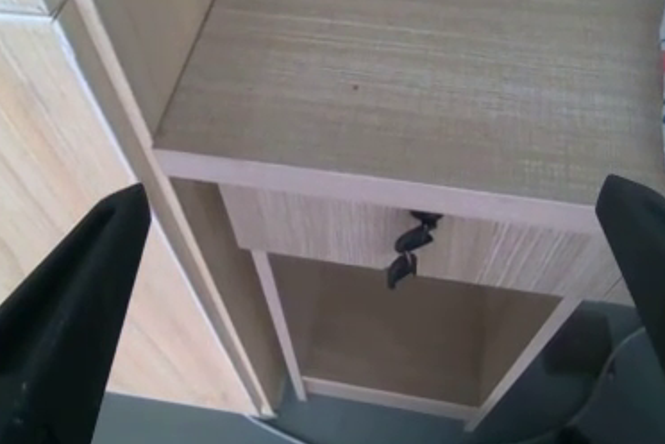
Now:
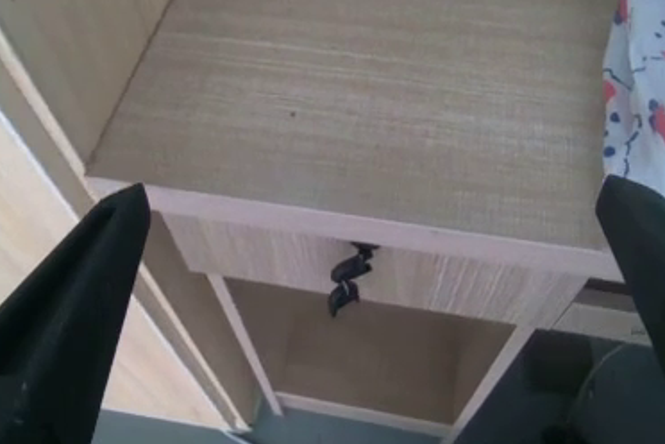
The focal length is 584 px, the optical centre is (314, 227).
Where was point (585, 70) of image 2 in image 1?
[640, 43]
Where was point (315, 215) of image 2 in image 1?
[384, 184]
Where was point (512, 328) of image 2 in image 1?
[558, 301]
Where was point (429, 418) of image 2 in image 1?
[455, 400]
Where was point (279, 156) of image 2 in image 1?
[345, 128]
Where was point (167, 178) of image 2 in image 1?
[232, 149]
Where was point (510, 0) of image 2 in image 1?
out of view
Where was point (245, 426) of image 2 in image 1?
[270, 412]
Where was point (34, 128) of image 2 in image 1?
[111, 98]
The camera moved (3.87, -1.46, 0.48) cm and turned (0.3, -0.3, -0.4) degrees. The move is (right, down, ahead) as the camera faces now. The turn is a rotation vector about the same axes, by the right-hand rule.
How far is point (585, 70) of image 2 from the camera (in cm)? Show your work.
In image 1: (640, 43)
Lens distortion: small
Without the rotation = (640, 43) rotated by (-0.3, 0.3, 0.4) degrees = (645, 48)
Shift in x = 645 - 585 = 60 px
Pixels from centre = 645 - 314 = 331 px
Depth = (focal length * move right - pixels from centre * move ahead) / shift = (584 * 3.87 - 331 * 0.48) / 60 = (2260.08 - 158.88) / 60 = 2101.2 / 60 = 35.0 cm
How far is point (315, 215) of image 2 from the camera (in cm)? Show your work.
In image 1: (384, 184)
Lens distortion: small
Without the rotation = (384, 184) rotated by (-0.3, 0.3, 0.4) degrees = (387, 188)
Shift in x = 387 - 315 = 72 px
Pixels from centre = 387 - 314 = 73 px
Depth = (focal length * move right - pixels from centre * move ahead) / shift = (584 * 3.87 - 73 * 0.48) / 72 = (2260.08 - 35.04) / 72 = 2225.04 / 72 = 30.9 cm
